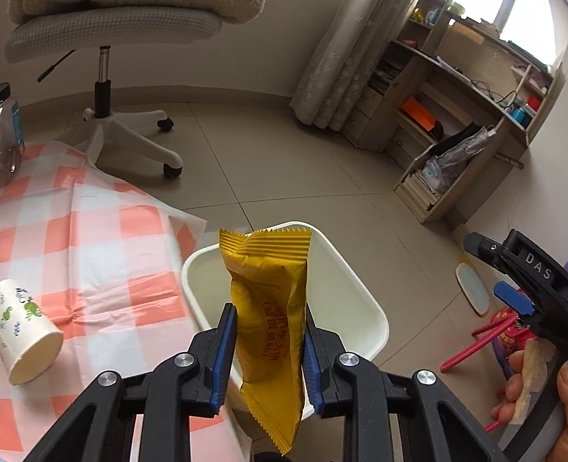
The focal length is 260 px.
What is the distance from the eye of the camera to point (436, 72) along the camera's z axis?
1.122 m

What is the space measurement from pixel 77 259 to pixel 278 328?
259 millimetres

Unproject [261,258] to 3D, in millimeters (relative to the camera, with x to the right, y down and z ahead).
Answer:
(-9, 11, 104)

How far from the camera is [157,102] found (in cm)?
104.4

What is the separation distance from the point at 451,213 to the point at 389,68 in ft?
2.981

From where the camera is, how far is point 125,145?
62.4 centimetres

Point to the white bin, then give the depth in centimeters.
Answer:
[359, 302], 35.5 centimeters

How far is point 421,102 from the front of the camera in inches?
51.18

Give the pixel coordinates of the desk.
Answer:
[104, 239]

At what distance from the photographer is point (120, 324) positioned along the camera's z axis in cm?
20.5

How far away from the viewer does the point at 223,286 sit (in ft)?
1.230

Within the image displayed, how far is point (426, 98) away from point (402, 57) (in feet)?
1.012

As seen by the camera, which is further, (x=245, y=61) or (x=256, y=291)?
(x=245, y=61)

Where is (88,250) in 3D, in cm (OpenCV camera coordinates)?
(-22.4, 1.9, 23.5)

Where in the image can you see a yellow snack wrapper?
(271, 319)

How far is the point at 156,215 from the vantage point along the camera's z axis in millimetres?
309

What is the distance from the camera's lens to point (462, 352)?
61.9 centimetres

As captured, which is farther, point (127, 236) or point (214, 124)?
point (214, 124)

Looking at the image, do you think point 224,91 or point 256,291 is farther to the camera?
point 224,91
